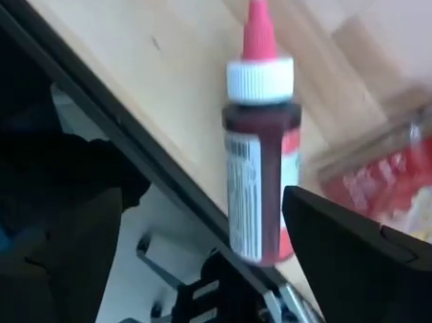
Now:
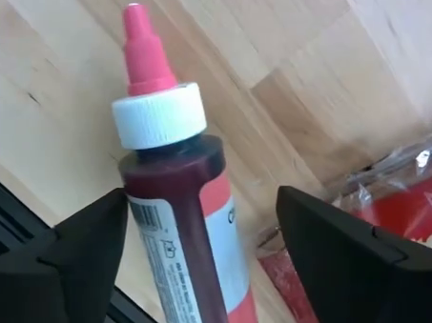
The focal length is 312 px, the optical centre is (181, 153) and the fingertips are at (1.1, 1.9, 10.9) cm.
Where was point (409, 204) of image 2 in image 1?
out of view
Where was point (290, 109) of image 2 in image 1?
[364, 51]
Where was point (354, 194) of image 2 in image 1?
[405, 133]
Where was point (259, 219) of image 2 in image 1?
[325, 147]
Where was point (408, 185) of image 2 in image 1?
out of view
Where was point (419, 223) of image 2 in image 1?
out of view
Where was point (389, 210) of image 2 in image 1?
out of view
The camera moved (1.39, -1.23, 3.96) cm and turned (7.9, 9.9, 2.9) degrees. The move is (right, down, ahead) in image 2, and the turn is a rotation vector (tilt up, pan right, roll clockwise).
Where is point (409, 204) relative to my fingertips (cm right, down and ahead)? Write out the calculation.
Same point in image 1: out of view, so can't triangulate
Depth by eye ≈ 11.4 cm
Right of the camera = (x − centre x) × depth ÷ focal length = (409 − 181) × 11.4 ÷ 312 = 8.3 cm
Down from the camera = (y − centre y) × depth ÷ focal length = (204 − 153) × 11.4 ÷ 312 = 1.9 cm
Offset = (right, down, depth) − fingertips = (8.3, 1.9, 11.4) − (1.1, 1.9, 10.9) = (7.2, 0.0, 0.5) cm
Between the fingers? no
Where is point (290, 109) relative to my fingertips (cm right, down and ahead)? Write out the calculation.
Same point in image 1: (364, 51)
Lens distortion: small, but there's too little parallax to triangulate reliably
Depth by eye ≈ 11.8 cm
Right of the camera = (x − centre x) × depth ÷ focal length = (290 − 181) × 11.8 ÷ 312 = 4.1 cm
Down from the camera = (y − centre y) × depth ÷ focal length = (109 − 153) × 11.8 ÷ 312 = -1.7 cm
Offset = (right, down, depth) − fingertips = (4.1, -1.7, 11.8) − (1.1, 1.9, 10.9) = (3.0, -3.6, 0.9) cm
Between the fingers? no
